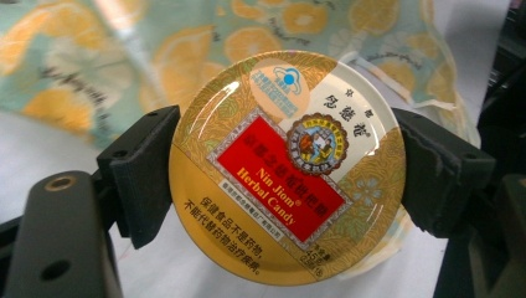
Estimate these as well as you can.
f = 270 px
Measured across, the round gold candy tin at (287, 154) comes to 6.4 cm.
